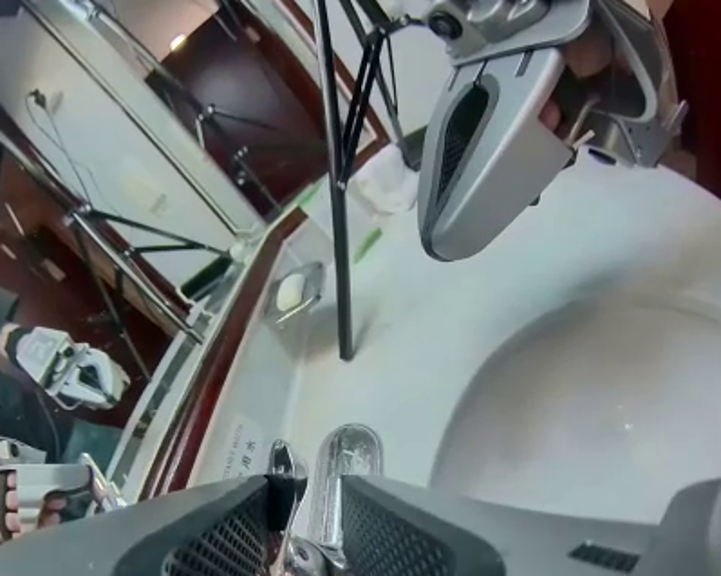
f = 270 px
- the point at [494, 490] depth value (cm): 15.8
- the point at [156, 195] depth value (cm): 67.1
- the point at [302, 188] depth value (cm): 52.2
